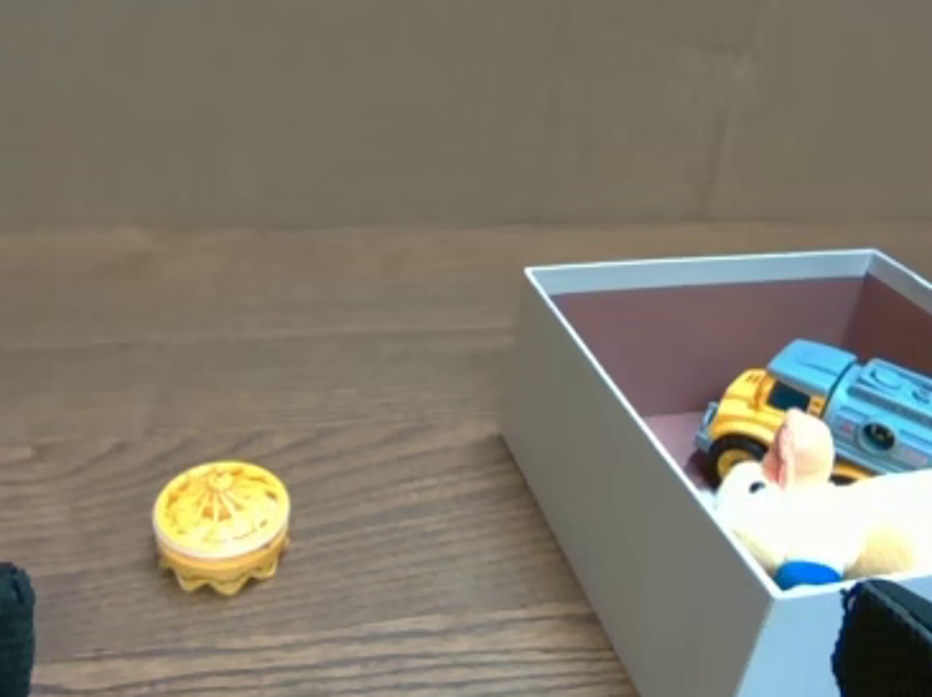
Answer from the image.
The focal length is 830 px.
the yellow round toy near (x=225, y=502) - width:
4.9 cm
